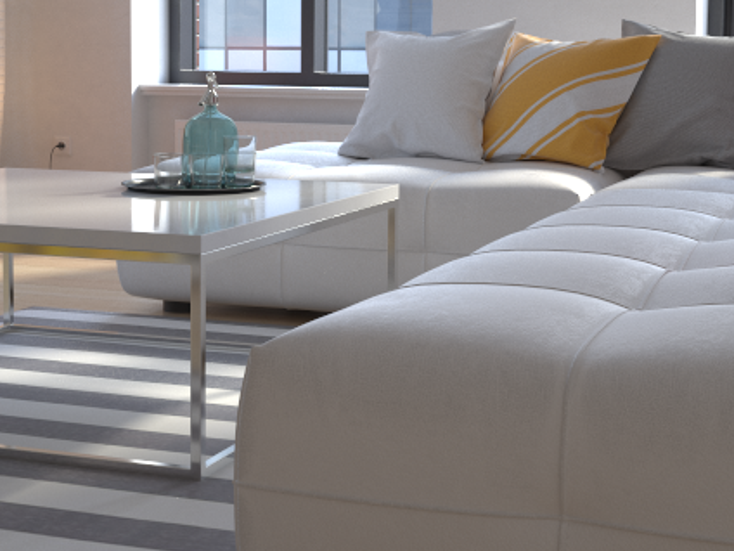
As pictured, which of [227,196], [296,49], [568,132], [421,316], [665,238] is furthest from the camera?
[296,49]

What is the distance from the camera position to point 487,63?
4.71m

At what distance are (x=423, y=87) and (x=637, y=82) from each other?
2.12 ft

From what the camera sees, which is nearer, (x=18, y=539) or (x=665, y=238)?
(x=18, y=539)

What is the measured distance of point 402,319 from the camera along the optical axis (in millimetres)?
1931

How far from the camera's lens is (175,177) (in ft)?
11.1

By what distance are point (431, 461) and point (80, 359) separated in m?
2.05

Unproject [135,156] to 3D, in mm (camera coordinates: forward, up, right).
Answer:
(6412, 498, -969)

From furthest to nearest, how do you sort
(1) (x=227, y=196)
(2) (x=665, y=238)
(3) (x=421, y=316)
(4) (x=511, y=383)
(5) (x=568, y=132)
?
(5) (x=568, y=132)
(1) (x=227, y=196)
(2) (x=665, y=238)
(3) (x=421, y=316)
(4) (x=511, y=383)

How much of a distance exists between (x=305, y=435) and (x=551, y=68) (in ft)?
9.44

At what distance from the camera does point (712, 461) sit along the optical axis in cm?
171

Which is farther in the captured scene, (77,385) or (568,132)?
(568,132)

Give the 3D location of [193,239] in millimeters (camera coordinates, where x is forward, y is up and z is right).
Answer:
(2658, 62, -301)

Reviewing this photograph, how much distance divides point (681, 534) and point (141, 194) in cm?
188

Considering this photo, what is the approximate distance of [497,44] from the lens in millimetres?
4734

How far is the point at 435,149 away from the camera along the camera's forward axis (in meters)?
4.64

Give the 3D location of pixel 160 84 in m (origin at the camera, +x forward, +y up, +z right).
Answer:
(6.57, 0.82, -0.89)

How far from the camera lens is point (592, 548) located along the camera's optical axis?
1.78 metres

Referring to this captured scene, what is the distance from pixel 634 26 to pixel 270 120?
6.69ft

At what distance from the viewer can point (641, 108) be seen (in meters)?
4.49

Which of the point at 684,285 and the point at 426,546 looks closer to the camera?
the point at 426,546

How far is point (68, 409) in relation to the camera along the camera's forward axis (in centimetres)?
322

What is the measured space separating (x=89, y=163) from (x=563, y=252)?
13.5 ft
